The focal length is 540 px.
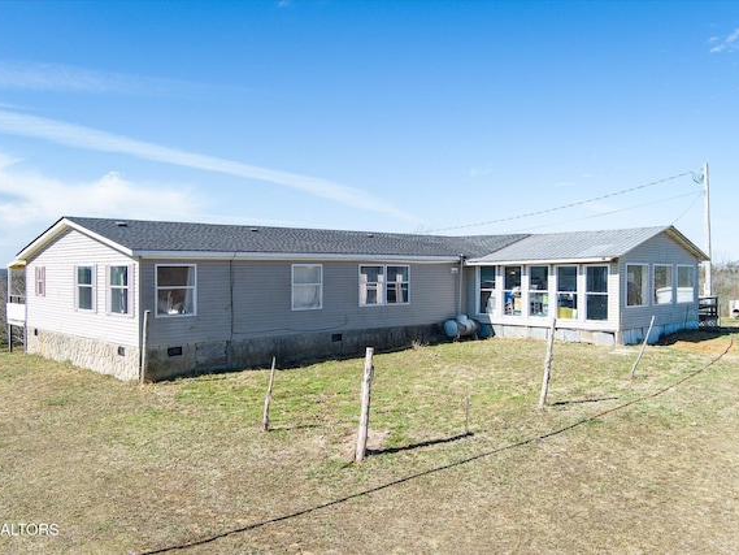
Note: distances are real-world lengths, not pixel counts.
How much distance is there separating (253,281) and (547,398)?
8.01m

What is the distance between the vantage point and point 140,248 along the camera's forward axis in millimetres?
12397

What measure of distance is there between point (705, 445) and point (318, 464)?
5.70m

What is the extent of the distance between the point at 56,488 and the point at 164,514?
1.82m

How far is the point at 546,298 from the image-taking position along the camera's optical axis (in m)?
18.3

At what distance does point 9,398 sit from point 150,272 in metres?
3.99

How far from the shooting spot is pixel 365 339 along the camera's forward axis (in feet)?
55.7

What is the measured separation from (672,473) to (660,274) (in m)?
13.1

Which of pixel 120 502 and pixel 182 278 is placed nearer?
pixel 120 502

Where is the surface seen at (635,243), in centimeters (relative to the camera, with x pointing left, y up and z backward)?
(-820, 104, -1693)

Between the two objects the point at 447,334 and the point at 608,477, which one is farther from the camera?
the point at 447,334

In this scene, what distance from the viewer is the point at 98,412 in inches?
403

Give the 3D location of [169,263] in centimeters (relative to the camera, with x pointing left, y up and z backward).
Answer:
(486, 35, -1307)

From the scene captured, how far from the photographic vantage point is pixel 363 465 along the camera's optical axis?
7191 millimetres

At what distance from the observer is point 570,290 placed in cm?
1769

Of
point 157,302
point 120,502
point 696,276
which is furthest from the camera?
point 696,276

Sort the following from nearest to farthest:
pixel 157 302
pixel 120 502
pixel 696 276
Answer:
pixel 120 502
pixel 157 302
pixel 696 276

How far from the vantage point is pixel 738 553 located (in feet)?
17.3

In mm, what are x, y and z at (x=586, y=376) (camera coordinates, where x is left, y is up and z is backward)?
(-4980, -2271, -12603)

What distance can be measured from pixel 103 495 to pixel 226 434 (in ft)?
7.72

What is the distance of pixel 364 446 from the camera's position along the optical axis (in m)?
7.33

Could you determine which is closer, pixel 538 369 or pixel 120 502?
pixel 120 502

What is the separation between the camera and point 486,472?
703 centimetres
